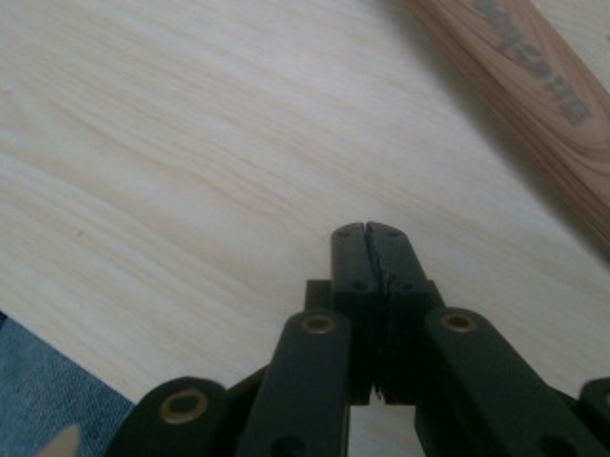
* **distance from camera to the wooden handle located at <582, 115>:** 10.7 centimeters
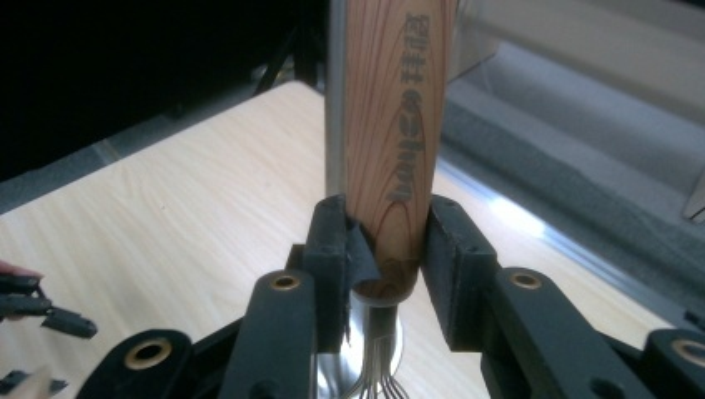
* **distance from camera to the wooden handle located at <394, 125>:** 8.3 centimeters
